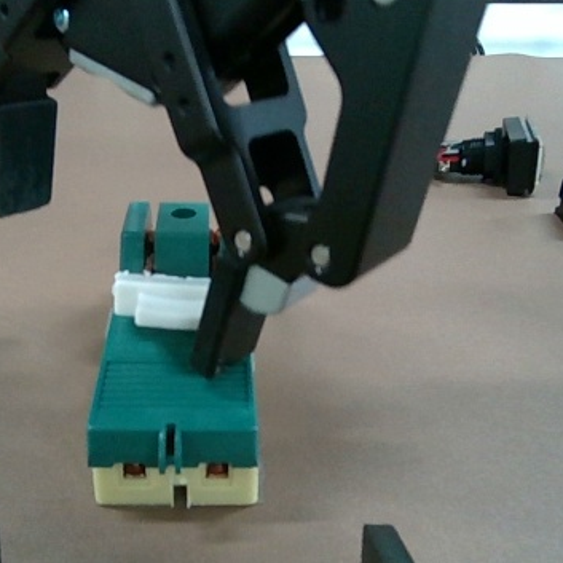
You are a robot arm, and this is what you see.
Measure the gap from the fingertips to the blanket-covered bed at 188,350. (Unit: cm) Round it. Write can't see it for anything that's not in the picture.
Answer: can't see it
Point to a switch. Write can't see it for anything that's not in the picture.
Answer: 177,410
